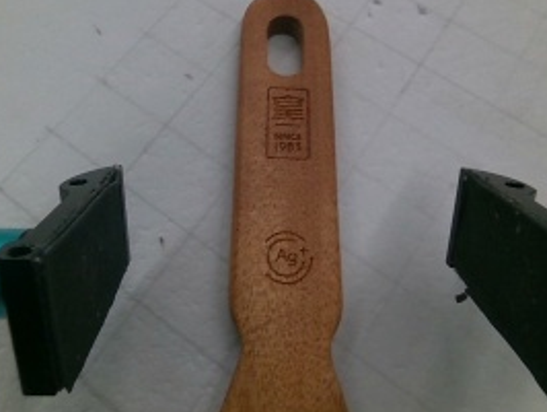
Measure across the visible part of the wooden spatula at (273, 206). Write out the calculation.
Physical span ≈ 2.4 cm
Edge pixels: (235, 206), (336, 206)
Apparent span = 336 - 235 = 101 px
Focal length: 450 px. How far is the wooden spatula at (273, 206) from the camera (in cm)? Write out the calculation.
Distance from the camera = focal length · physical span / apparent span = 450 · 2.4 / 101 = 10.7 cm
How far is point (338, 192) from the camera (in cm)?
11.6
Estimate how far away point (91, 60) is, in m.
0.13
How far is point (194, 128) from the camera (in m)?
0.12
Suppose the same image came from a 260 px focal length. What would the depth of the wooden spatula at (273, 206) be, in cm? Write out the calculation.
Distance from the camera = focal length · physical span / apparent span = 260 · 2.4 / 101 = 6.2 cm
